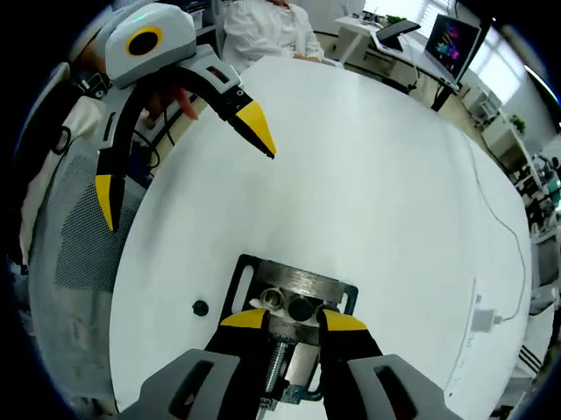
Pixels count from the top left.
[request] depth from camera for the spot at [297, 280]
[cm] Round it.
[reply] Around 15 cm.
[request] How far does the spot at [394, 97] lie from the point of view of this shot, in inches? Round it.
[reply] Around 13 in.
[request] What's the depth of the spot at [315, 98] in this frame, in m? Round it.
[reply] Around 0.29 m.
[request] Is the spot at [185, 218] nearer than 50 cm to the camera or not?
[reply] Yes.
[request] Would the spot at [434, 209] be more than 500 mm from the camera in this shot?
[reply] No.
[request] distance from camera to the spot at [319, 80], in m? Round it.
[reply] Around 0.32 m.
